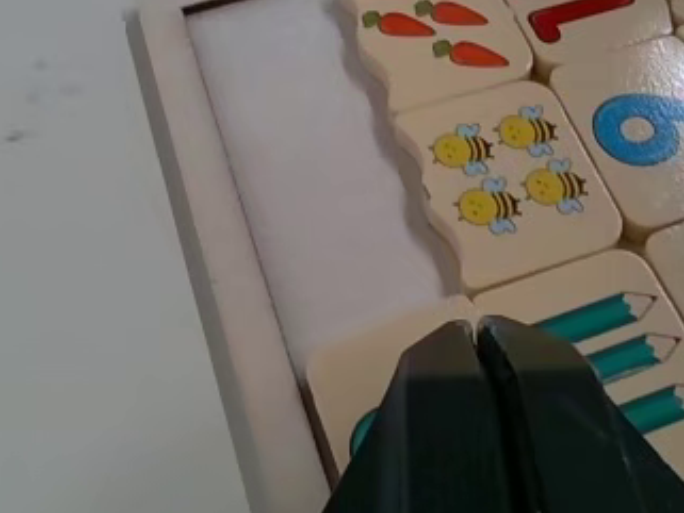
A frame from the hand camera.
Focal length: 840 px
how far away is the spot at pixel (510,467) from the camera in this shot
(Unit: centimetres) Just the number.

7.1

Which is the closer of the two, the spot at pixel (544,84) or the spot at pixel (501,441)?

spot at pixel (501,441)

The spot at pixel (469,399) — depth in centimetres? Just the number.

7.9

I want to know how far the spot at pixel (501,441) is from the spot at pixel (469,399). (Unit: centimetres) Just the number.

0.7

